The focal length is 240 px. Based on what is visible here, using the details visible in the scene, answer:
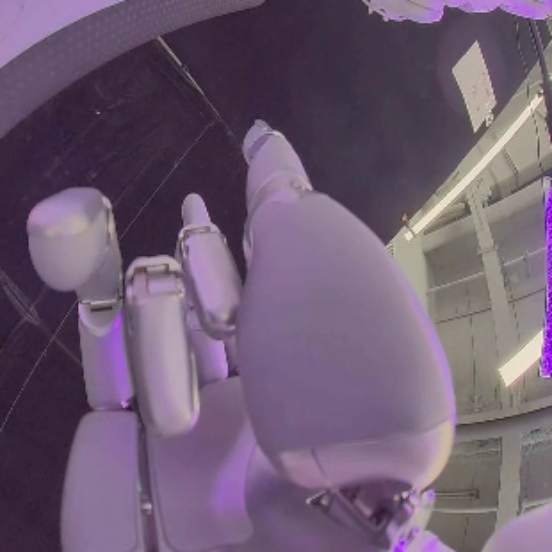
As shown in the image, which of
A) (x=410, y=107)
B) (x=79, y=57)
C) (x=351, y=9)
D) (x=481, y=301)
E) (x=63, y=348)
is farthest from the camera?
(x=481, y=301)

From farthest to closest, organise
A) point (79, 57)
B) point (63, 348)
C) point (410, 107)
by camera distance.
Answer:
point (410, 107) > point (63, 348) > point (79, 57)

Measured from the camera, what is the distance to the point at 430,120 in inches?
33.34

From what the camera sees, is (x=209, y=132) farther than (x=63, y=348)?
Yes

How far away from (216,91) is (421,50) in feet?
2.886

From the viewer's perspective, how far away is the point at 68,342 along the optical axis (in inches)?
20.37

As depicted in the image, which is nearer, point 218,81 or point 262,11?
point 262,11

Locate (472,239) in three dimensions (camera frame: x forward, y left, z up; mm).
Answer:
(2096, -2141, 238)

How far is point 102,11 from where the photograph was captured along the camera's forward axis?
0.146m

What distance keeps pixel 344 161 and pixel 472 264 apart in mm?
2179

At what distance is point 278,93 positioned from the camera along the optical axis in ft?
2.741

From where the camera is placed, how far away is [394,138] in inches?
35.56

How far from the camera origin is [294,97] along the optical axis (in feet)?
2.760

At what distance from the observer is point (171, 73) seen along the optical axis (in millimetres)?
735

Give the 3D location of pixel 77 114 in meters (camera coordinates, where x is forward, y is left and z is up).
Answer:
(0.527, 0.638, 0.386)

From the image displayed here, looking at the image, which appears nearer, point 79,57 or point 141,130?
point 79,57

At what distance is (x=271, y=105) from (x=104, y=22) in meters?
0.795

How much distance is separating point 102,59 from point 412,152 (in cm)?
114.0

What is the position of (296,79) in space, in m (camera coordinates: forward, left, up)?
(0.805, -0.085, 0.613)

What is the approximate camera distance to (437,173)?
0.967m

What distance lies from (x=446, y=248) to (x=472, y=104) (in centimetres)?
180.3

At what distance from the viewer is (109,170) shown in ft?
2.026

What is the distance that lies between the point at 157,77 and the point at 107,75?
19.3 centimetres
